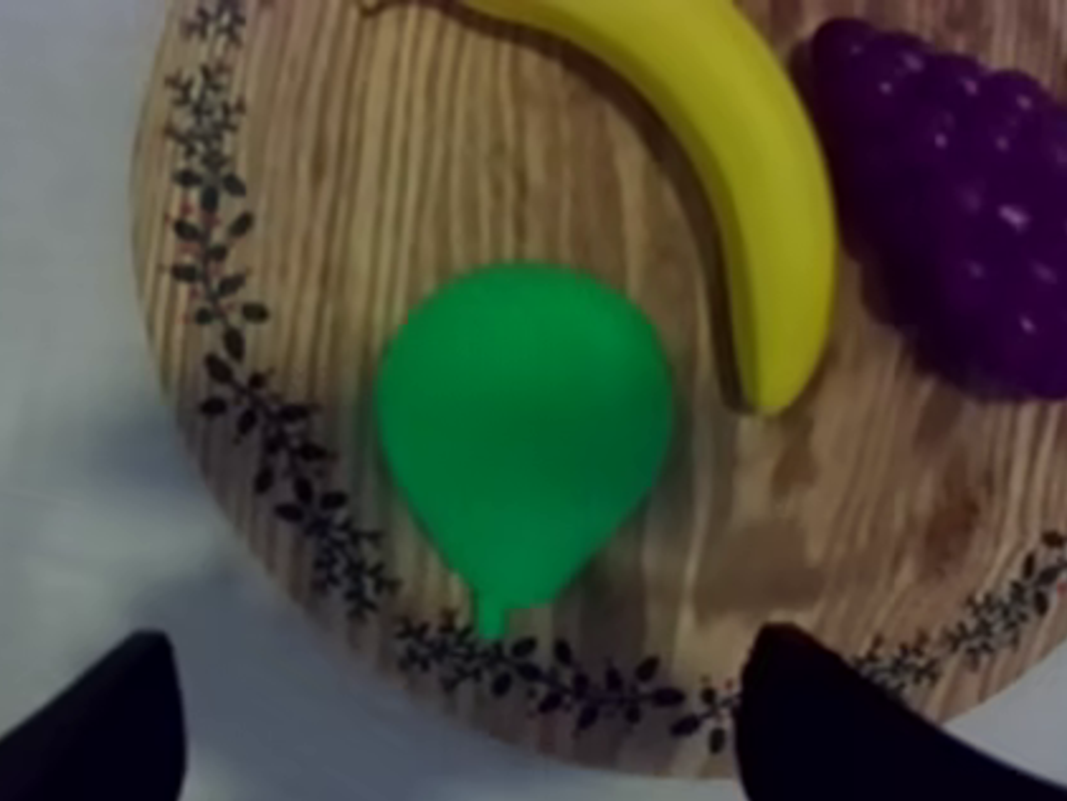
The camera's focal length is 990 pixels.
Query: What's the as-the-crow-flies distance from the board at (386, 148) to the green rounded toy pear at (523, 376) (millimetres)? Roughly is fine.
Result: 85 mm
Query: Teleop here, how wide is the green rounded toy pear so I can set the jaws (millimetres)? Roughly is fine.
Result: 66 mm
Query: which is nearer, the green rounded toy pear or the board
Result: the green rounded toy pear
